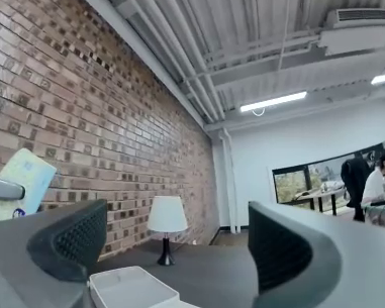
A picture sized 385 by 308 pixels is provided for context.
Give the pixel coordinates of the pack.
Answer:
(26,176)

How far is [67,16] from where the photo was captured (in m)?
0.477

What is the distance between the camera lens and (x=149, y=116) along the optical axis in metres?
1.306

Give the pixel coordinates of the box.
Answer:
[128,299]

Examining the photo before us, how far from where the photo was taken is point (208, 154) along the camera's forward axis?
349.0 centimetres

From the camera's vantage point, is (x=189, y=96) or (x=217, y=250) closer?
(x=217, y=250)

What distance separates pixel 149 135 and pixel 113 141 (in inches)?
16.71

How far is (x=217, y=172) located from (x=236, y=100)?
5.813 ft

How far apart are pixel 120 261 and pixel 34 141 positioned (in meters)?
0.713

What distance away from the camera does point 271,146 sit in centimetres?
347.6

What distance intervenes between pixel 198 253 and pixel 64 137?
0.943 meters

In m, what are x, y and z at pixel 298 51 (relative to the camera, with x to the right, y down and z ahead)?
(1.449, -1.266, 1.538)

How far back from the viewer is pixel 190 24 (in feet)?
4.704

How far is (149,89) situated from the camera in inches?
53.55

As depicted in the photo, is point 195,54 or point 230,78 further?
point 230,78

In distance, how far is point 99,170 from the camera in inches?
29.03

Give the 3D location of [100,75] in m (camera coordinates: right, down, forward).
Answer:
(-0.581, -0.491, 0.771)

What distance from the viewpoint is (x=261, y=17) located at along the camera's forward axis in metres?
1.348

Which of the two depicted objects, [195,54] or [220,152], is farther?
[220,152]
